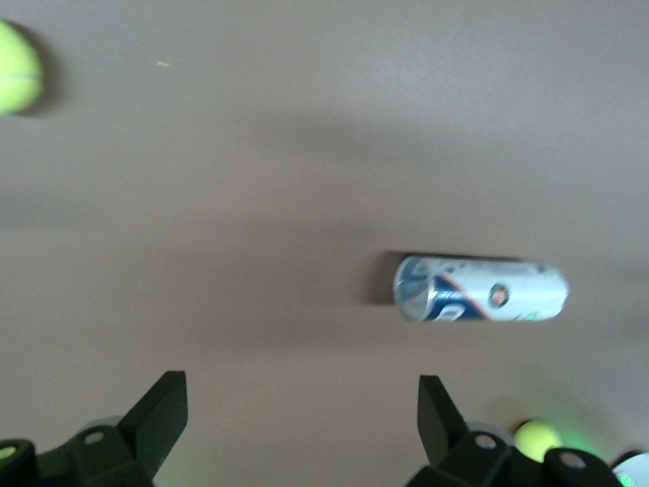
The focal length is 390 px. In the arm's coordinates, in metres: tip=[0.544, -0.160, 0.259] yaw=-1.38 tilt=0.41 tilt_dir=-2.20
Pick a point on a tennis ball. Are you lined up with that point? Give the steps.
Tennis ball: at (21, 71)
Going straight down, the gripper lands at: (242, 214)
Gap right in the image ≈ -0.146 m
Gap up in the image ≈ 0.135 m
Image right, in the arm's axes = (cos(yaw), sin(yaw)) = (cos(-1.38), sin(-1.38)) = (0.190, -0.982)
Image up, in the arm's axes = (-sin(yaw), cos(yaw)) = (0.982, 0.190)
Move = gap right * image right + gap up * image up = -0.146 * (0.190, -0.982) + 0.135 * (0.982, 0.190) = (0.105, 0.169) m
Target = tip + move = (0.544, -0.160) + (0.105, 0.169) = (0.649, 0.009) m
Length of the move = sqrt(0.105^2 + 0.169^2) = 0.199 m
Lined up (within 0.02 m)? 0.199 >= 0.02, so no
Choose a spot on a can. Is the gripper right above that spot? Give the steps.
Can: at (436, 288)
Going straight down, the gripper lands at: (242, 214)
Gap right in the image ≈ 0.195 m
Gap up in the image ≈ -0.087 m
Image right, in the arm's axes = (cos(yaw), sin(yaw)) = (cos(-1.38), sin(-1.38)) = (0.190, -0.982)
Image up, in the arm's axes = (-sin(yaw), cos(yaw)) = (0.982, 0.190)
Move = gap right * image right + gap up * image up = 0.195 * (0.190, -0.982) + (-0.087) * (0.982, 0.190) = (-0.048, -0.208) m
Target = tip + move = (0.544, -0.160) + (-0.048, -0.208) = (0.496, -0.368) m
Length of the move = sqrt((-0.048)^2 + (-0.208)^2) = 0.213 m
Lined up (within 0.02 m)? 0.213 >= 0.02, so no
